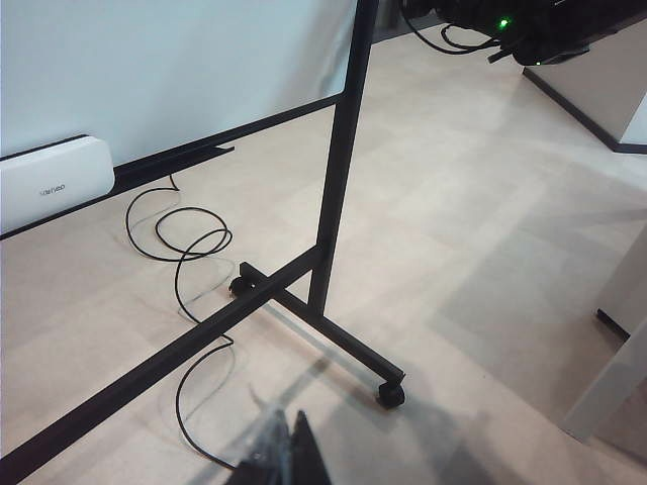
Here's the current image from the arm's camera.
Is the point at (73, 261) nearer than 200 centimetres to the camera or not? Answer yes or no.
yes
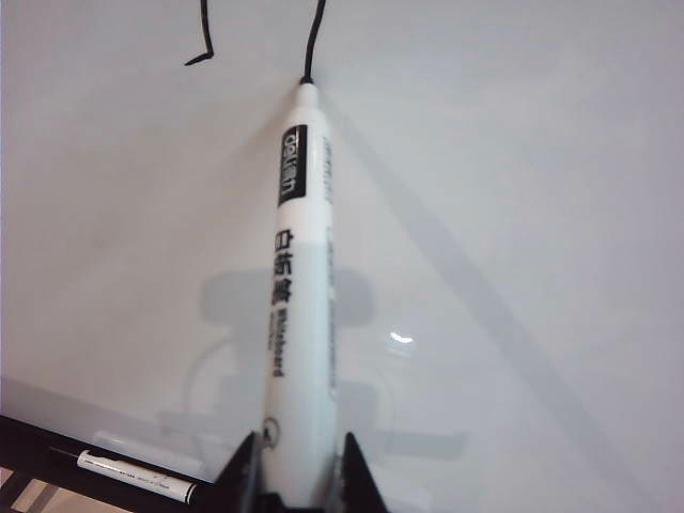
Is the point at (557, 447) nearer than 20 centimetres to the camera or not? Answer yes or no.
no
